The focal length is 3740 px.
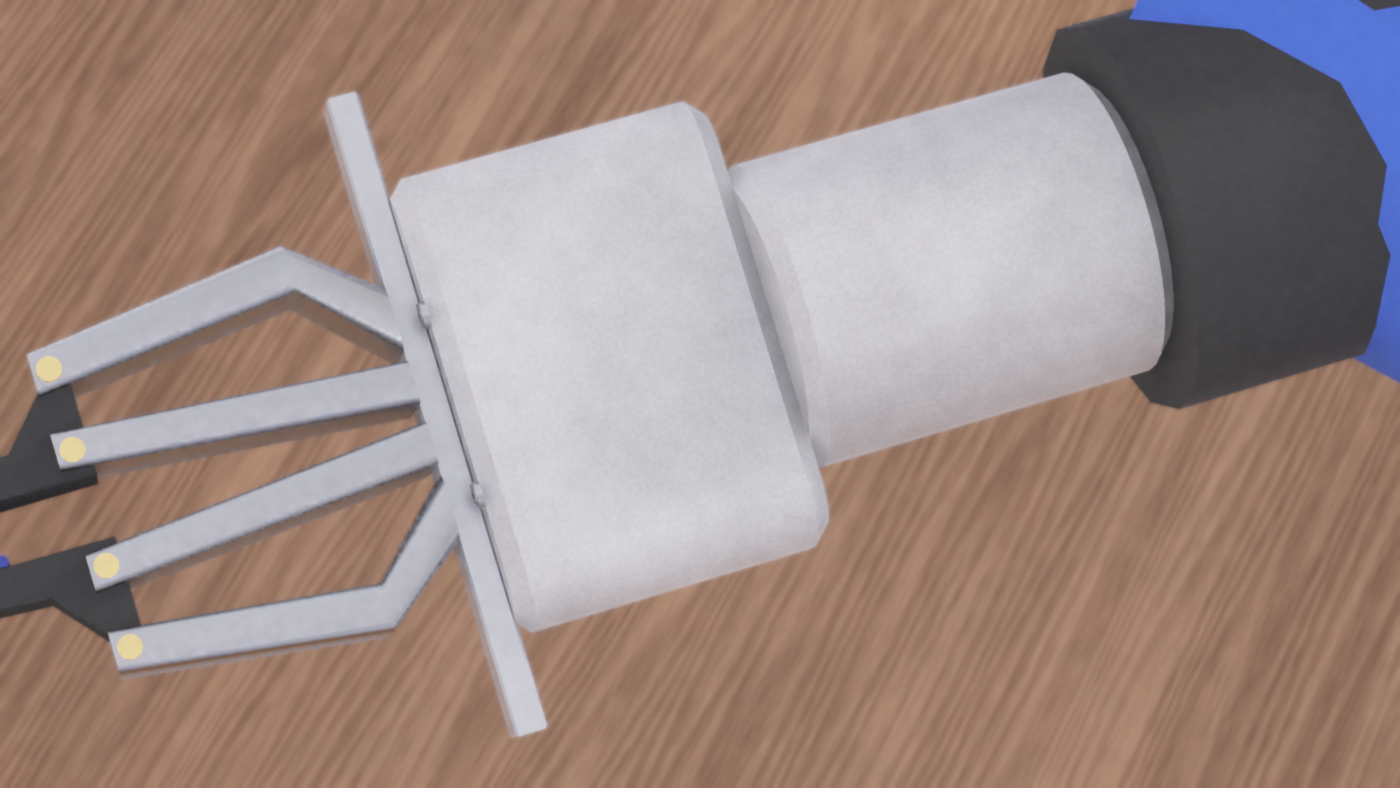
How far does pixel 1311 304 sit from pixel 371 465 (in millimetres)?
175

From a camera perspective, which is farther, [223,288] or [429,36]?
[429,36]

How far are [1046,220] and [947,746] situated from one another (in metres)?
0.892

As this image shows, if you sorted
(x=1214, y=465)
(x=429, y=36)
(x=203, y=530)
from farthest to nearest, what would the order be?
1. (x=429, y=36)
2. (x=1214, y=465)
3. (x=203, y=530)

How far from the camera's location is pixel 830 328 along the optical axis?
2.203ft

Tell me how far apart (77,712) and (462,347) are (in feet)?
3.062

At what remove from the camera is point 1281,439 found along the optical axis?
64.17 inches

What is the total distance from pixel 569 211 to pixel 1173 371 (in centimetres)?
11.9

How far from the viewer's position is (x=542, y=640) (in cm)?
158.5

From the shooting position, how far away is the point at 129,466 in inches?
26.80

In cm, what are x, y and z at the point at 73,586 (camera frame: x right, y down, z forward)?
(-11.1, 3.4, 66.4)

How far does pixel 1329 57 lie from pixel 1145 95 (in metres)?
0.035

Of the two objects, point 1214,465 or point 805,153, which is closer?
point 805,153

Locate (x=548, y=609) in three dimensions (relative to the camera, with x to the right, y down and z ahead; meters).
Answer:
(-0.027, 0.039, 0.676)

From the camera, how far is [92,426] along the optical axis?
0.666 meters

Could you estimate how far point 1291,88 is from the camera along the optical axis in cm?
68.1

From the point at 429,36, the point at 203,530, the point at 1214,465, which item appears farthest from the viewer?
the point at 429,36

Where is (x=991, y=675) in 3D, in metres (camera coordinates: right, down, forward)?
(0.122, 0.118, 1.570)

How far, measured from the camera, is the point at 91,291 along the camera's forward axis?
1.688 meters

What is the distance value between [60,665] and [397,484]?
92.8 cm

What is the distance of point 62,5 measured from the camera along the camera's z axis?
1.779m

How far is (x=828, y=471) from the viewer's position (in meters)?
1.627

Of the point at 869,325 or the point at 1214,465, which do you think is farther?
the point at 1214,465
